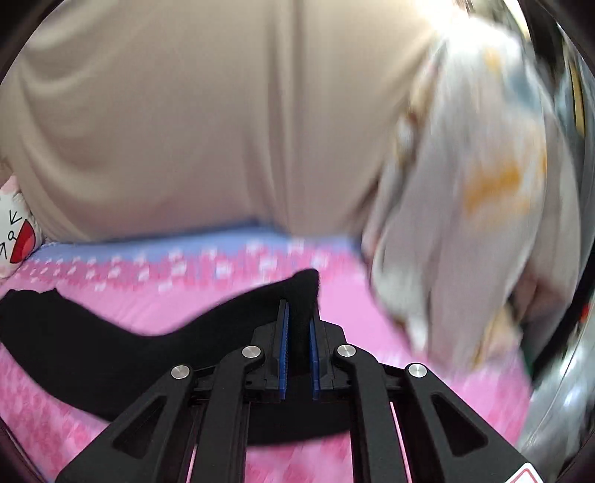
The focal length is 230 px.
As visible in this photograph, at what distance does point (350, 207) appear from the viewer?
1.542 feet

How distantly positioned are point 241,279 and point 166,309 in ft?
0.51

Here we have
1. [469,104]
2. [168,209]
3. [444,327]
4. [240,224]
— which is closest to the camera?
[469,104]

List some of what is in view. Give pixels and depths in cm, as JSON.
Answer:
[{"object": "pants", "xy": [148, 345], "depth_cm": 22.3}, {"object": "beige curtain", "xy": [208, 122], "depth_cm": 34.4}, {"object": "pale patterned blanket", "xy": [476, 193], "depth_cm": 23.0}]

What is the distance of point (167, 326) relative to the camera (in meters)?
0.31

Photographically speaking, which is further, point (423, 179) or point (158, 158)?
point (158, 158)

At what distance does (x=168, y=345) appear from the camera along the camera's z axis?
0.22 metres

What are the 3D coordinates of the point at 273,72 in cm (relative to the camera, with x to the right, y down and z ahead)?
(-4.4, -30.3, 30.6)

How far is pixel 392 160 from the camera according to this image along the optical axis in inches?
14.18

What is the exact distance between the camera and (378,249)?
1.363 ft

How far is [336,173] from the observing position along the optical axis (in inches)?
16.69

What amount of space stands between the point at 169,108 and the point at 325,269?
0.43 metres

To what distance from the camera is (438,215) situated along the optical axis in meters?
0.29

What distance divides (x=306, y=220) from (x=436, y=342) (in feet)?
1.15

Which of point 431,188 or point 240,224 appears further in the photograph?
point 240,224

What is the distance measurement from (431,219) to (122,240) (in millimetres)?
752

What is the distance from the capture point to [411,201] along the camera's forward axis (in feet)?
1.07

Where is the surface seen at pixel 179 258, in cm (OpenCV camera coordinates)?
(-26.9, 2.2, 47.0)
